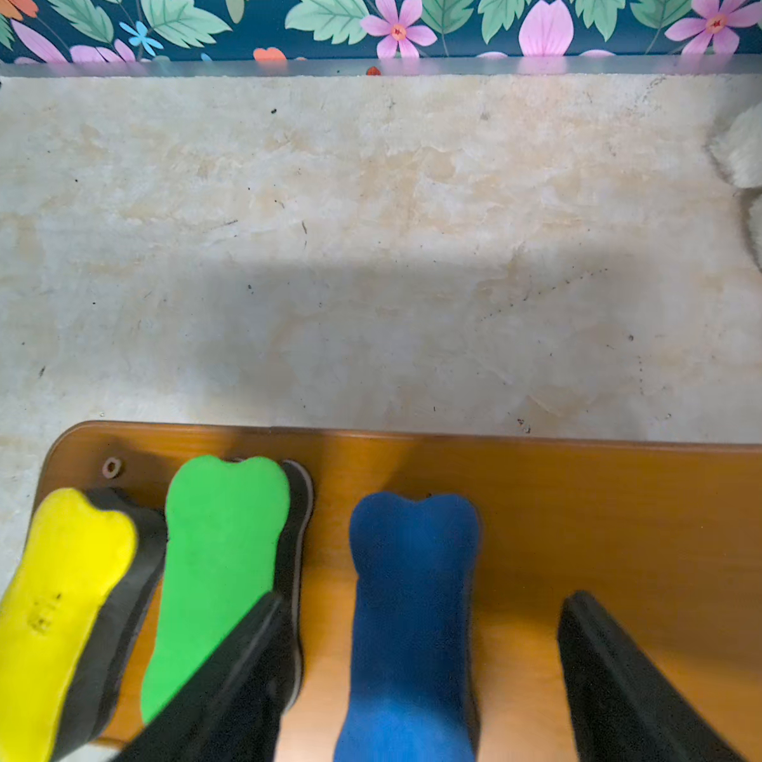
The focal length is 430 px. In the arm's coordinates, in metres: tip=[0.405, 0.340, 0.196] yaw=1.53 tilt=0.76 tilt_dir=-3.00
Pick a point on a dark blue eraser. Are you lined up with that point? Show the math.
Dark blue eraser: at (412, 715)
Spot straight below the gripper: (461, 544)
Gap right in the image ≈ -0.002 m
Gap up in the image ≈ -0.021 m
Image right, in the arm's axes = (cos(yaw), sin(yaw)) = (cos(1.53), sin(1.53)) = (0.041, 0.999)
Image up, in the arm's axes = (-sin(yaw), cos(yaw)) = (-0.999, 0.041)
Move = gap right * image right + gap up * image up = -0.002 * (0.041, 0.999) + (-0.021) * (-0.999, 0.041) = (0.021, -0.003) m
Target = tip + move = (0.405, 0.340) + (0.021, -0.003) = (0.426, 0.337) m
Length of the move = sqrt(0.021^2 + (-0.003)^2) = 0.021 m
Lined up (within 0.02 m)? 0.021 >= 0.02, so no
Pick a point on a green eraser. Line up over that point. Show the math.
Green eraser: at (238, 509)
Spot straight below the gripper: (461, 544)
Gap right in the image ≈ -0.057 m
Gap up in the image ≈ 0.020 m
Image right, in the arm's axes = (cos(yaw), sin(yaw)) = (cos(1.53), sin(1.53)) = (0.041, 0.999)
Image up, in the arm's axes = (-sin(yaw), cos(yaw)) = (-0.999, 0.041)
Move = gap right * image right + gap up * image up = -0.057 * (0.041, 0.999) + 0.020 * (-0.999, 0.041) = (-0.022, -0.056) m
Target = tip + move = (0.405, 0.340) + (-0.022, -0.056) = (0.383, 0.284) m
Length of the move = sqrt((-0.022)^2 + (-0.056)^2) = 0.060 m
Lined up before moving (within 0.02 m)? 0.060 >= 0.02, so no
